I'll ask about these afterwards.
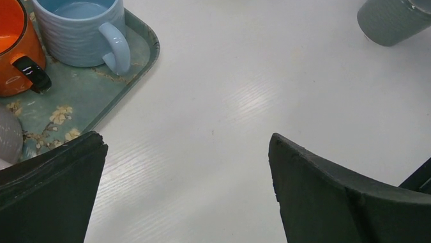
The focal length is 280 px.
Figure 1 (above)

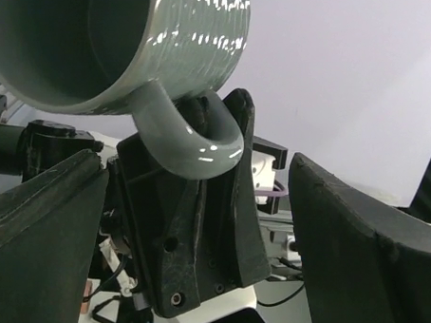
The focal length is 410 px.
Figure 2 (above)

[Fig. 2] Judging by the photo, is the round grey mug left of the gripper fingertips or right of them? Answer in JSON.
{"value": "left"}

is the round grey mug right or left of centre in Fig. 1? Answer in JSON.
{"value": "right"}

